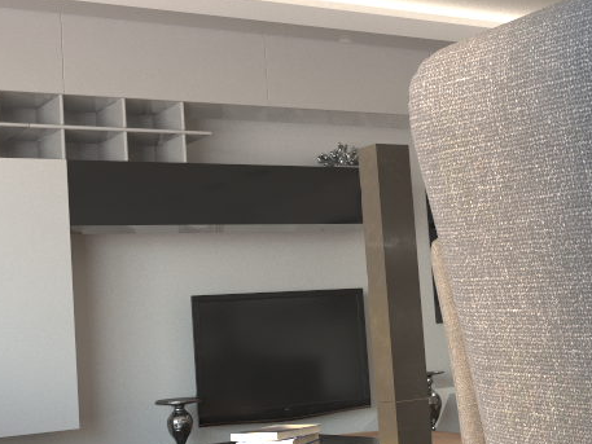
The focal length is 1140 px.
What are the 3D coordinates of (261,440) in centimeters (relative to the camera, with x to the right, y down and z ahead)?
(-9, 57, 297)

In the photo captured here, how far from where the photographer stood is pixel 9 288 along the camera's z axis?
5.32 metres

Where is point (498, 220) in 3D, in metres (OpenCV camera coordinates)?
(0.08, 0.00, 0.46)

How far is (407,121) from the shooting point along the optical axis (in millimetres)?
6842

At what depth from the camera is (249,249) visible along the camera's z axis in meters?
6.43

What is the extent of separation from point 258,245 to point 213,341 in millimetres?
664

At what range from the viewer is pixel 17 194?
5.39 m

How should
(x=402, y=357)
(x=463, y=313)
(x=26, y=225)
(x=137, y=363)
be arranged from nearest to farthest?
(x=463, y=313), (x=402, y=357), (x=26, y=225), (x=137, y=363)

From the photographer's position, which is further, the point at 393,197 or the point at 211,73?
the point at 211,73

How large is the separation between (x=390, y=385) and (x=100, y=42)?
3615 millimetres

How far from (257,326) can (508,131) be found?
5.84 m

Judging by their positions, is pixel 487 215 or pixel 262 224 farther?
pixel 262 224

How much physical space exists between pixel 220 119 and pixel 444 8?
1.46 metres

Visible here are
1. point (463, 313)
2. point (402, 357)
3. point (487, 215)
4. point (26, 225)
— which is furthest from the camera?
point (26, 225)

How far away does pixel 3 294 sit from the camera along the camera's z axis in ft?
17.4

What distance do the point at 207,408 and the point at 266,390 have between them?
363 mm

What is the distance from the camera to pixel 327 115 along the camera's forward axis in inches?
257

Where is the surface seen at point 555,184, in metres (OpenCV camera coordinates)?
(0.10, -0.01, 0.42)

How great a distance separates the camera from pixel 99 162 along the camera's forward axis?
221 inches

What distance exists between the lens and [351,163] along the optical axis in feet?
21.4

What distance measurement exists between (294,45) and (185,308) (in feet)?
5.12

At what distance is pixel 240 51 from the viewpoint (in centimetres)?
611

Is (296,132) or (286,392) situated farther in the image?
(296,132)
